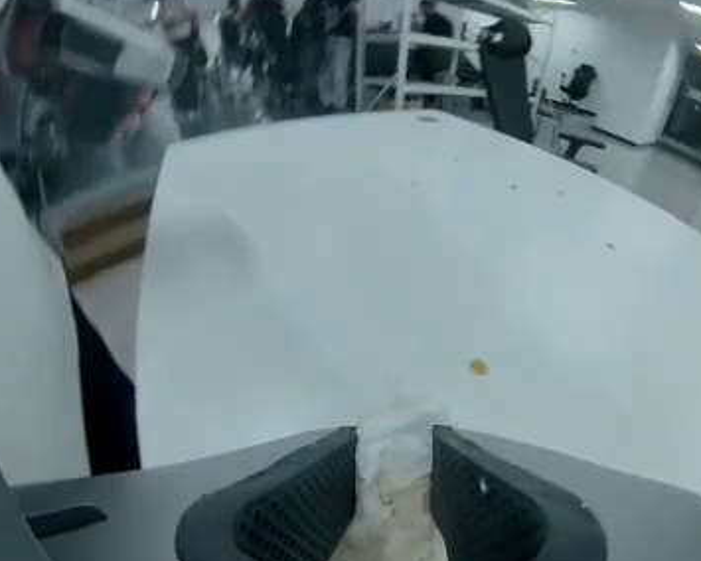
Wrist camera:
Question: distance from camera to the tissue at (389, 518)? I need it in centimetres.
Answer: 9.1 cm

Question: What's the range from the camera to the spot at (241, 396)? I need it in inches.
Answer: 5.6 in

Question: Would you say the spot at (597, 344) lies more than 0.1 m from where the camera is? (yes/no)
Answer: yes

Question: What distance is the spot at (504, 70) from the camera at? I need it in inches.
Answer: 39.4 in

